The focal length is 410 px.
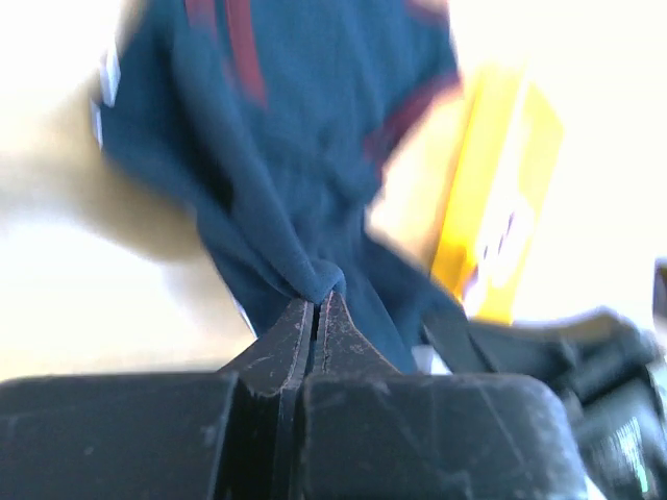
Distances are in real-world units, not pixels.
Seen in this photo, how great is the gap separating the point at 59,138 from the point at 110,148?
0.024m

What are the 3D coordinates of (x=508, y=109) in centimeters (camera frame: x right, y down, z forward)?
(21.2, -18.0, 50.0)

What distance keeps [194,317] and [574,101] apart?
2.516ft

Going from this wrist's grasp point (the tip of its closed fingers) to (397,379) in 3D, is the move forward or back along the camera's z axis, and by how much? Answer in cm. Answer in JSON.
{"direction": "back", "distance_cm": 11.6}

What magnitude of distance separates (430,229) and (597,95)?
46.5 centimetres

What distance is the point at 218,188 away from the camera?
26.6 centimetres

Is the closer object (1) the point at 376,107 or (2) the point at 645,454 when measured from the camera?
(2) the point at 645,454

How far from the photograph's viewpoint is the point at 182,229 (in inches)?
10.97

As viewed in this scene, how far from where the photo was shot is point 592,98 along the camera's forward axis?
0.722 meters

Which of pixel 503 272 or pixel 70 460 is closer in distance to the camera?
pixel 70 460

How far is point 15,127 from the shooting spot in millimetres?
200

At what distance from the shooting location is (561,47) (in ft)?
2.280

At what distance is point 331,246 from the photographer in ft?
1.190

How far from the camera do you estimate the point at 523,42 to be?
0.585 metres

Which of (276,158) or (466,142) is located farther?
(466,142)

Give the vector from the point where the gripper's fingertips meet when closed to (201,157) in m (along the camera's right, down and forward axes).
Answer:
(-0.081, -0.079, 0.111)

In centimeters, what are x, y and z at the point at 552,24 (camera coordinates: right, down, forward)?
(34.5, -36.9, 64.3)

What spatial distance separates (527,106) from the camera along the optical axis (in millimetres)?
584

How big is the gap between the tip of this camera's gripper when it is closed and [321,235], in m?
0.212

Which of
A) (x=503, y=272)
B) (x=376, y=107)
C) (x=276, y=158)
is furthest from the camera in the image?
(x=503, y=272)

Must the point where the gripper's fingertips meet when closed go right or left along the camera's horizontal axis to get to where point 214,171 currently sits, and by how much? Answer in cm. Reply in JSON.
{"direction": "left", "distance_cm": 7.3}

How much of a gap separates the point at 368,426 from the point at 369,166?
1.238ft

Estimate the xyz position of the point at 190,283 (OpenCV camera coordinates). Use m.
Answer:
(-0.106, 0.020, 0.294)

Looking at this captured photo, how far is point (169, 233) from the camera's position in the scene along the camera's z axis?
0.272m

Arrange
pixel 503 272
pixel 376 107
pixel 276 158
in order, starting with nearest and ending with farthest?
pixel 276 158 < pixel 376 107 < pixel 503 272

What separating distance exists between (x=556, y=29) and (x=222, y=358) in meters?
0.718

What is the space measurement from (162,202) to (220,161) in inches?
1.84
